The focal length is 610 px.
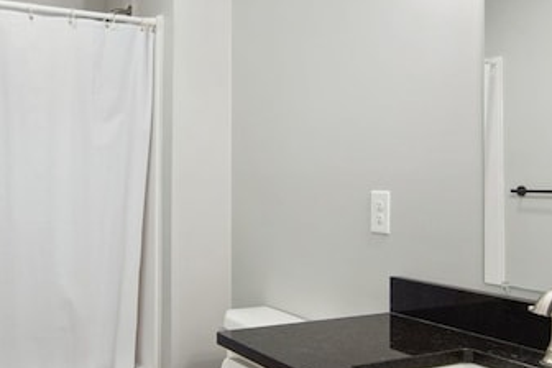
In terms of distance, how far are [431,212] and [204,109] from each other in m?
1.21

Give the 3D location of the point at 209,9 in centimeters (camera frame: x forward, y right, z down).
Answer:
(257, -28, -73)

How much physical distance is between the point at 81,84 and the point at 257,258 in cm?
101

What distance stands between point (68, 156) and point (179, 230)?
54 cm

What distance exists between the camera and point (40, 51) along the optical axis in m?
2.37

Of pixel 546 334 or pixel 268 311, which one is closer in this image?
pixel 546 334

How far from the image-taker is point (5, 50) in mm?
2300

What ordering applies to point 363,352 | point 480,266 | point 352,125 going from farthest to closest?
point 352,125, point 480,266, point 363,352

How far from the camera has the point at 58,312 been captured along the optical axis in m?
2.38

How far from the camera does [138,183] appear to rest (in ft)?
8.35

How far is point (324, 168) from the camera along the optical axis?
2045mm

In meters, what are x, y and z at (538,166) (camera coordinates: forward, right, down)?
(1.41, 0.58, -0.04)

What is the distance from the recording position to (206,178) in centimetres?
255

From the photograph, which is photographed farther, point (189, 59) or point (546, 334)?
point (189, 59)

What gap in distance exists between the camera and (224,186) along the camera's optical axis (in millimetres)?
2592

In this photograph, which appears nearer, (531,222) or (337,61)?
(531,222)

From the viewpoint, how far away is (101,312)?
246 centimetres

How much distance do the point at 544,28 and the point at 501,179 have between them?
343 mm

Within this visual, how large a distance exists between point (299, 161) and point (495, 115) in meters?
0.80

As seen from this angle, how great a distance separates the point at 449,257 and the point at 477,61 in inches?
19.4

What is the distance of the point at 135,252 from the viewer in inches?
99.1

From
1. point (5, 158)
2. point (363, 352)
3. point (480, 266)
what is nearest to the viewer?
point (363, 352)

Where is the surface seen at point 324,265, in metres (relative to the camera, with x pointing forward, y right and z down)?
(2.04, 0.16, 0.27)
